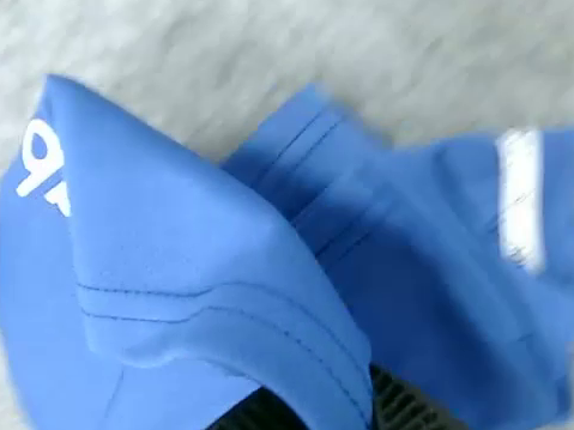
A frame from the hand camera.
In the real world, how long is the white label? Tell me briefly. Maybe 4.7 cm.
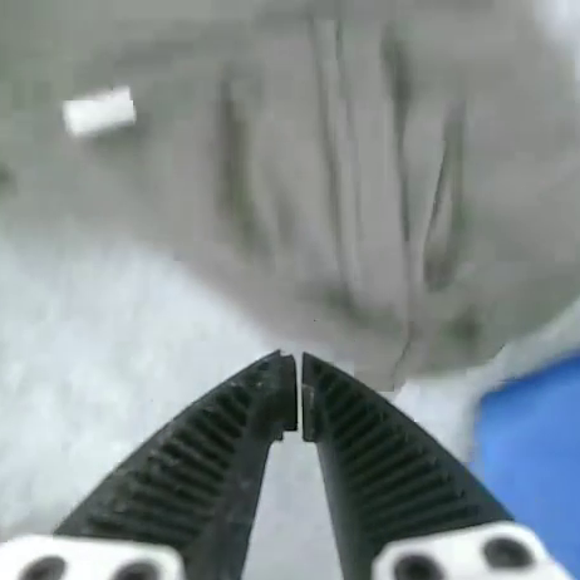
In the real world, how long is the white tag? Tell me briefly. Maybe 2.3 cm.
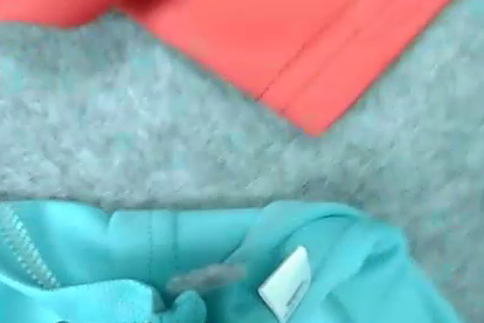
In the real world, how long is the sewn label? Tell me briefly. Maybe 1.6 cm.
